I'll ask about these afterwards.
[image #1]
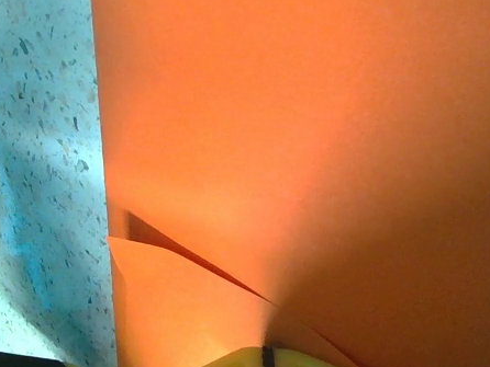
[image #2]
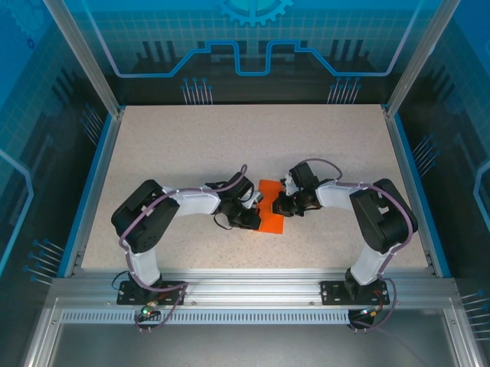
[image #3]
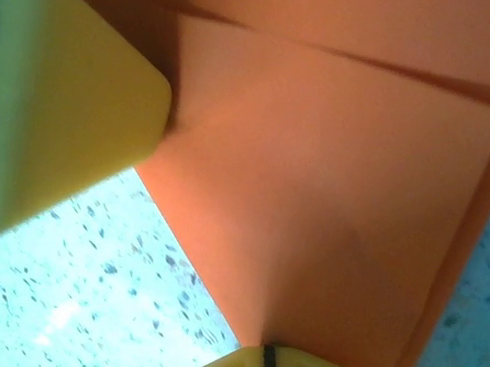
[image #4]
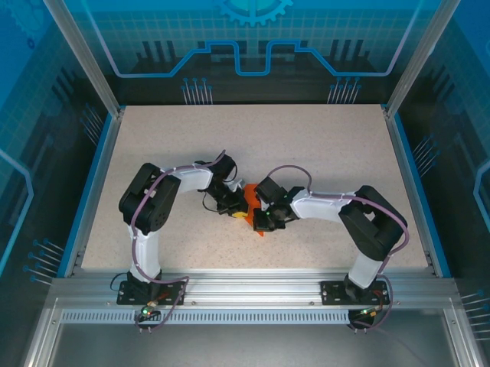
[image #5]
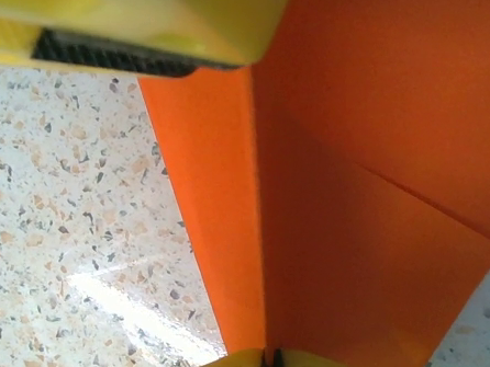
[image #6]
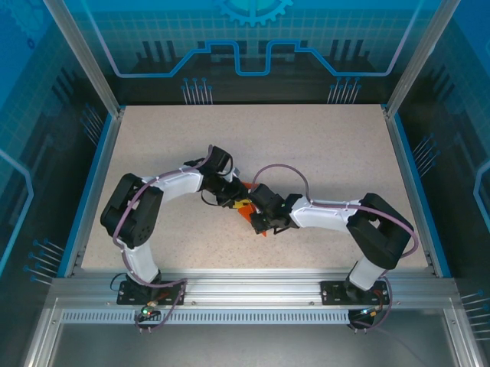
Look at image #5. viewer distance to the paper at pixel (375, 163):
0.098 m.
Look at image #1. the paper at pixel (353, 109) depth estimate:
0.066 m.
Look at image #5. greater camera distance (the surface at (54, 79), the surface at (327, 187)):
The surface at (54, 79).
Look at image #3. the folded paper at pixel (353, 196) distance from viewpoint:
0.071 m.
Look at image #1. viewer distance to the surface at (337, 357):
0.079 m.
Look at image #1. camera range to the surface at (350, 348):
0.077 m.
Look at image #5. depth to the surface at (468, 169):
0.095 m.
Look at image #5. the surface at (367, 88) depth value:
0.100 m.
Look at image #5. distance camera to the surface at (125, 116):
0.118 m.
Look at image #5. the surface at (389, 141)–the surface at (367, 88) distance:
0.013 m.
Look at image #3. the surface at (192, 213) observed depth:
0.089 m.
